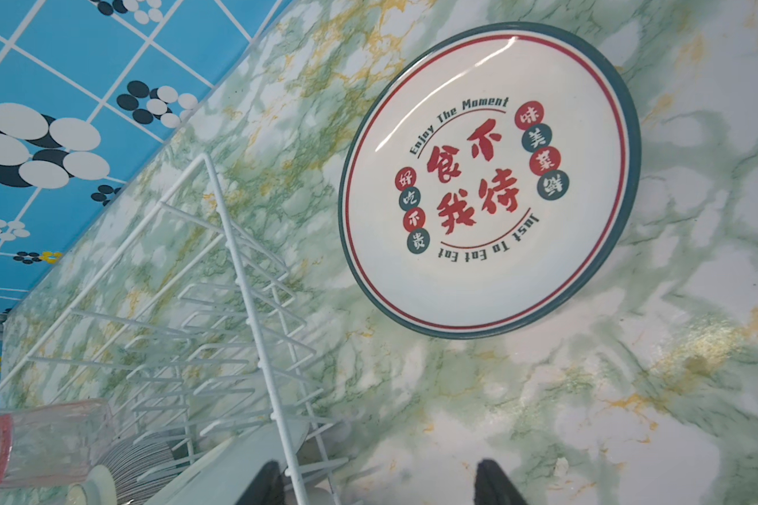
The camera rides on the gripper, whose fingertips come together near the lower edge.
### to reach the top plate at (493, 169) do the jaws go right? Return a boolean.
true

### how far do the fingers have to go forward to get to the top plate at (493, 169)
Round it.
19 cm

